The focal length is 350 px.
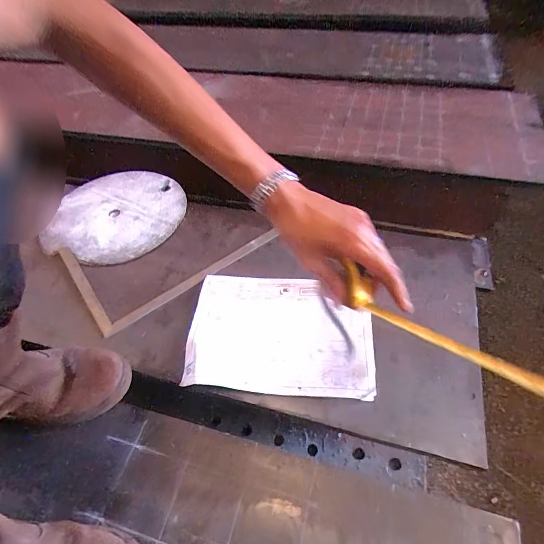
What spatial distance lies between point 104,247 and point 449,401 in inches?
26.96

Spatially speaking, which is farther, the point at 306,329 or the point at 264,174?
the point at 306,329

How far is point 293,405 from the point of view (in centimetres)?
50.9

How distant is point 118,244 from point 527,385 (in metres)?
0.711

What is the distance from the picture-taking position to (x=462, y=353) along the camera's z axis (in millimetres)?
290

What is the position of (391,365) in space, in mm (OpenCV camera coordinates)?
(178, 139, 523)

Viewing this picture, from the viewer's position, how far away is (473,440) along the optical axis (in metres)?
0.465

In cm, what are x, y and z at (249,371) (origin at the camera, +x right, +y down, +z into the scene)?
(-3.4, 15.1, 53.7)

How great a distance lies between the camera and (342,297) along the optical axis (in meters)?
0.383

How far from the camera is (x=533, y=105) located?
954 millimetres

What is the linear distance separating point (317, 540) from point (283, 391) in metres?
0.178

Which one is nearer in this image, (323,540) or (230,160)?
(230,160)

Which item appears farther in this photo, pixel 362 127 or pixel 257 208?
pixel 362 127

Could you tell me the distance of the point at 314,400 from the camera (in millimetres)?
508

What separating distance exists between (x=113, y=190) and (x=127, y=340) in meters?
0.446

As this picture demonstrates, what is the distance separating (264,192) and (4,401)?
16.91 inches

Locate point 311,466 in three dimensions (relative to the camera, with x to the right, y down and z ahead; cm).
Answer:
(5.0, 24.7, 44.8)

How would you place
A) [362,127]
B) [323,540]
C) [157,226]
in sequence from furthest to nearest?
[362,127] > [157,226] > [323,540]

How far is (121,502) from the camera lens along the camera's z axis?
442 millimetres

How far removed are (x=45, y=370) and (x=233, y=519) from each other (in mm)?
318

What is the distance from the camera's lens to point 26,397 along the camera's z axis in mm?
460

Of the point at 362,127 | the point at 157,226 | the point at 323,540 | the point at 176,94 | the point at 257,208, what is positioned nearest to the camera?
the point at 176,94

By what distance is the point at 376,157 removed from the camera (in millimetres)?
924
